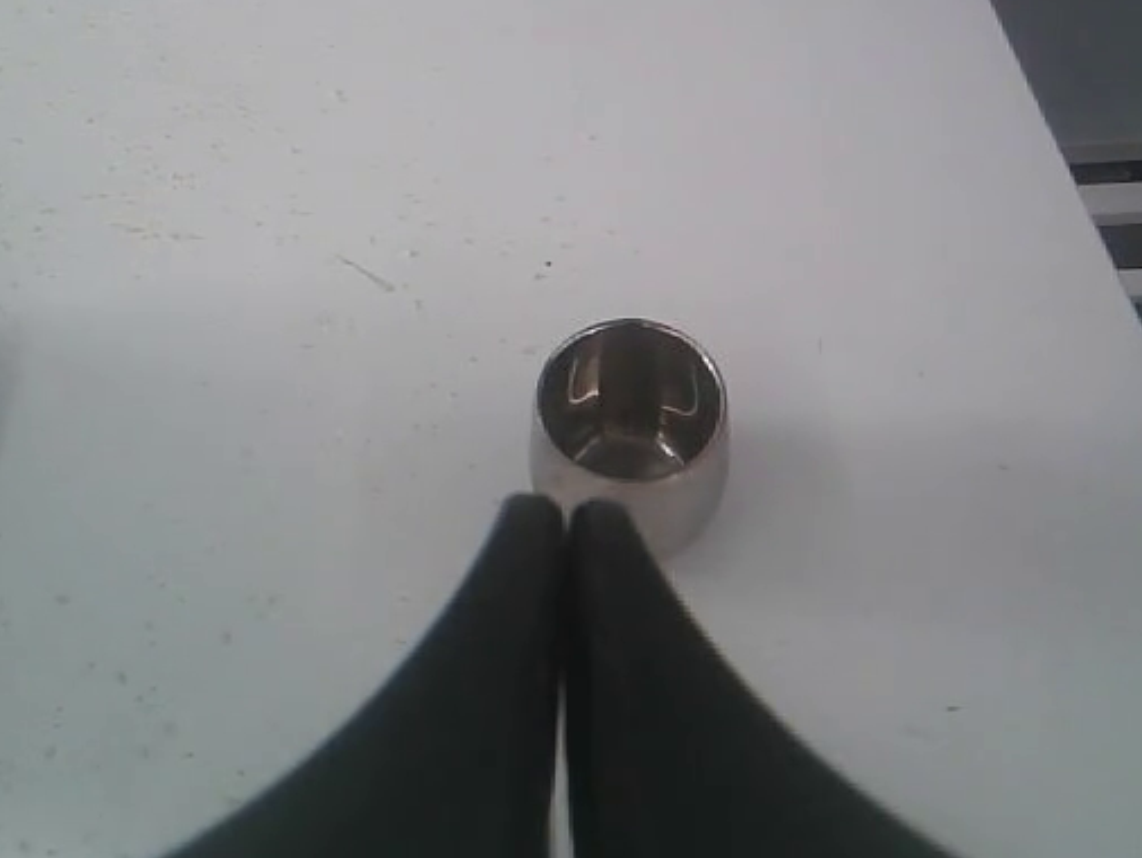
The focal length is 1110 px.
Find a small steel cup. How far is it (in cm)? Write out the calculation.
Pixel: (630, 407)
Edges: (541, 383), (726, 471)
Span in the image = sqrt((726 - 541)^2 + (471 - 383)^2) = 205 px
Actual span: about 7.4 cm
Depth = focal length * actual span / span in the image = 1110 * 7.4 / 205 = 40.1 cm
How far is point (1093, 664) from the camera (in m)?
0.395
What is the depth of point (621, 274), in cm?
51.6
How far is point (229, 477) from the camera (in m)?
0.456
